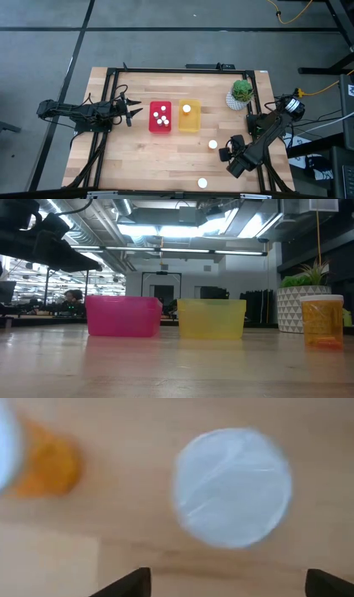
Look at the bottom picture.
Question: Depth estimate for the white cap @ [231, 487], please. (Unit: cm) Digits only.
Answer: 10.1

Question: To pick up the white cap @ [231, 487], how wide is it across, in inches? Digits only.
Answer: 1.7

